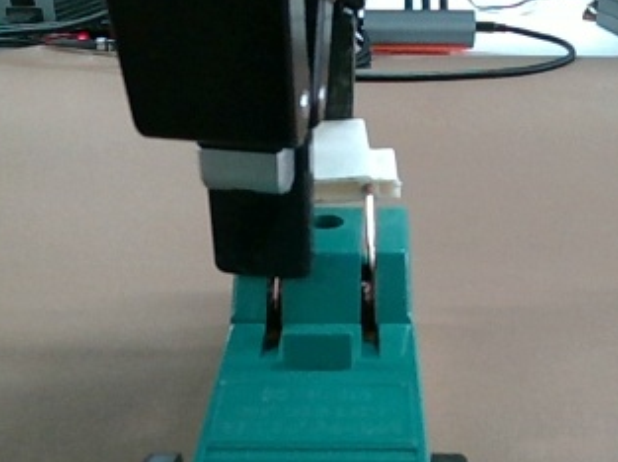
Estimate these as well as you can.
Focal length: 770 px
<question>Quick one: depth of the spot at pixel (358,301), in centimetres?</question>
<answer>17.0</answer>
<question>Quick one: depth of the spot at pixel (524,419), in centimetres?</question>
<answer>19.1</answer>
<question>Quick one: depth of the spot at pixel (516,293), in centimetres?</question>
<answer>25.1</answer>
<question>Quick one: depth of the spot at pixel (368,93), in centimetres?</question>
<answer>49.4</answer>
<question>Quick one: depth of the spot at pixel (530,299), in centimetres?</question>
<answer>24.7</answer>
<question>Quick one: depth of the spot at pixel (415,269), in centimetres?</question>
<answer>27.0</answer>
